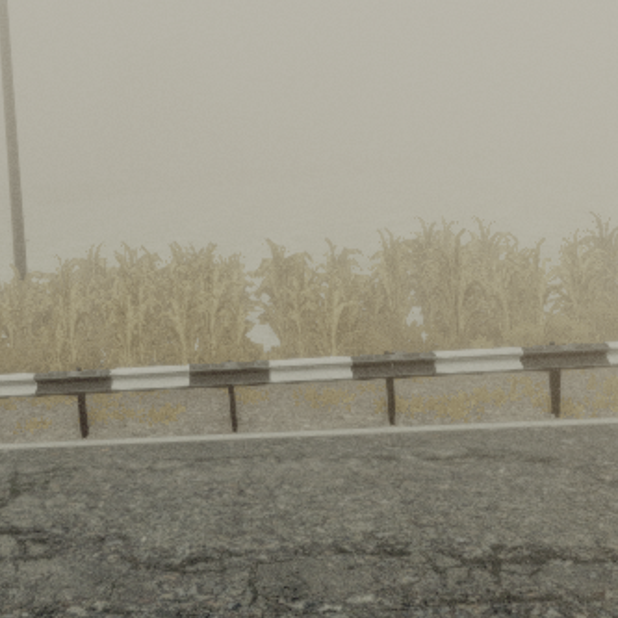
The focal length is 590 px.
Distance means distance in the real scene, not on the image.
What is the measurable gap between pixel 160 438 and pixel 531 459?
4.15 m

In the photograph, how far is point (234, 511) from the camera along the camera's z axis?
598 centimetres

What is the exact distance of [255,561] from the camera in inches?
208

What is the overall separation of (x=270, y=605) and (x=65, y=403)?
5362 millimetres

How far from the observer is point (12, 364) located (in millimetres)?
9530

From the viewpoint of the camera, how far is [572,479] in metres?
6.59

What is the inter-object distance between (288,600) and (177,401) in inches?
179

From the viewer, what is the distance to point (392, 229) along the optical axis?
27972mm

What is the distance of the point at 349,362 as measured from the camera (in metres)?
7.63

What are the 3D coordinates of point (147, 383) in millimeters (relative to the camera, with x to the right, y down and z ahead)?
(-2071, 909, 7507)

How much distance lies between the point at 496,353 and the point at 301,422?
2573 millimetres

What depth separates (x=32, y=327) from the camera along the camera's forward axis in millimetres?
11057

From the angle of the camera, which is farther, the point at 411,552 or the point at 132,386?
the point at 132,386

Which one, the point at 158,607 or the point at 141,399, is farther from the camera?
the point at 141,399

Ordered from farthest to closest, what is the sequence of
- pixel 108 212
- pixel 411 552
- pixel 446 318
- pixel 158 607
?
1. pixel 108 212
2. pixel 446 318
3. pixel 411 552
4. pixel 158 607

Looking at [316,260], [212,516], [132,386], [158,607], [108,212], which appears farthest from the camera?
[108,212]

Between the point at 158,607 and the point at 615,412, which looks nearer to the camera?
the point at 158,607
